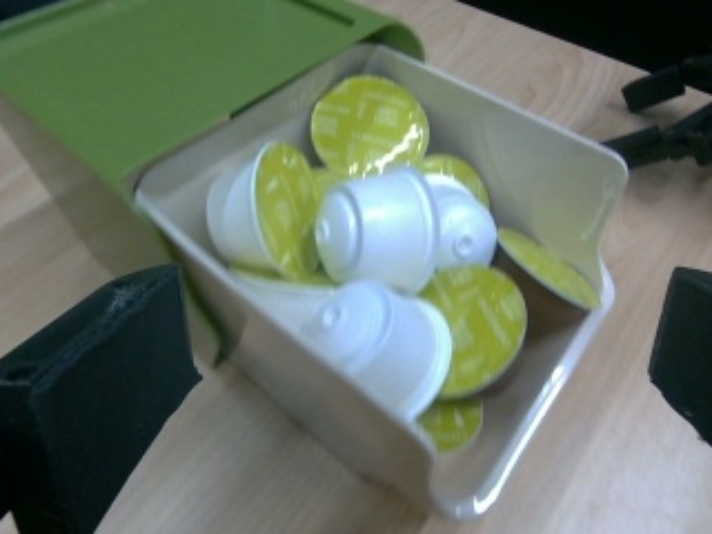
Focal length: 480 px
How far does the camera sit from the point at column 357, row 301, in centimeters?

The camera is 15.8 cm from the point at column 357, row 301.

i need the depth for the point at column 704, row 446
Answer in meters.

Around 0.225 m.

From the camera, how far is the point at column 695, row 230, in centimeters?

Depth: 30.6 cm.

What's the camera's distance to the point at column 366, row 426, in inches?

Somewhere near 5.8 in.

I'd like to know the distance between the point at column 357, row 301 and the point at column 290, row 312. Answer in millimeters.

I get 28 mm.

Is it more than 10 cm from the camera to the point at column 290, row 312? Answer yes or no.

Yes

